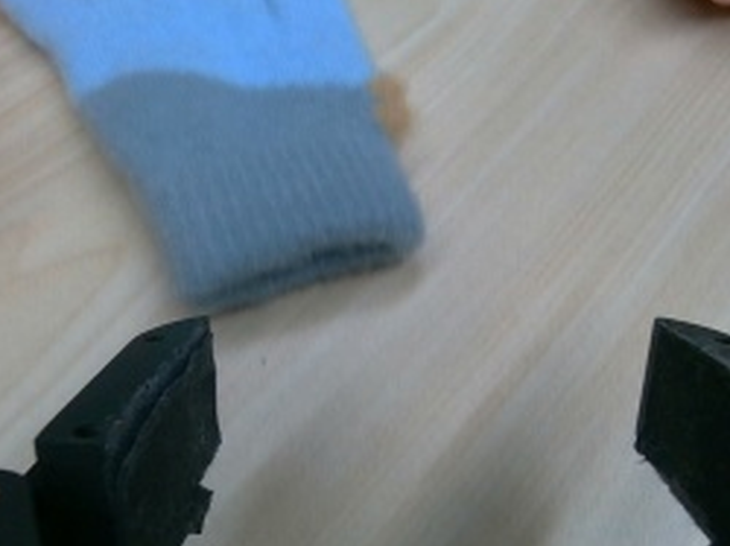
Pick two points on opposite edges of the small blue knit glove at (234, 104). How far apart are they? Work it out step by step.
Actual size ≈ 7.1 cm
Edge pixels: (104, 147), (368, 61)
Size in pixels = √((368 − 104)² + (147 − 61)²) = 278 px
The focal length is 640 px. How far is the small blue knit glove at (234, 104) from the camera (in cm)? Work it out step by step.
Distance from the camera = focal length × actual size / size in pixels = 640 × 7.1 / 278 = 16.3 cm
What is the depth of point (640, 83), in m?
0.174
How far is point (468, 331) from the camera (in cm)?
13.9
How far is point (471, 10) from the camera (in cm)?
18.5
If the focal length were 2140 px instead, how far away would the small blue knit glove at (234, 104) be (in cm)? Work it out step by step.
Distance from the camera = focal length × actual size / size in pixels = 2140 × 7.1 / 278 = 54.7 cm
